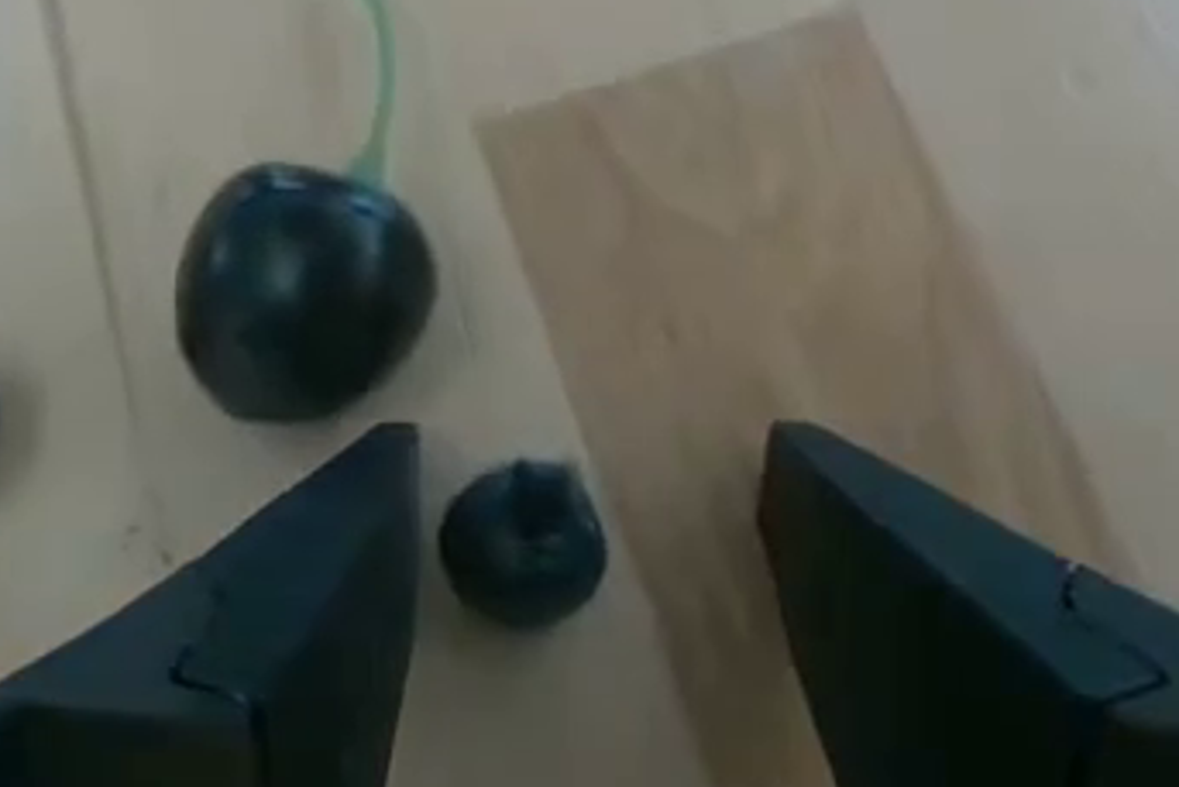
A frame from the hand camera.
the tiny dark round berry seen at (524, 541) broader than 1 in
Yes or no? No
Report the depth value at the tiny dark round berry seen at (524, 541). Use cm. 10.2 cm, roughly.
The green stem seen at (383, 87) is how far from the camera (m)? Somewhere near 0.126 m.
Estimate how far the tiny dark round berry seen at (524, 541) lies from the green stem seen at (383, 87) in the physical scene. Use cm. ~5.4 cm
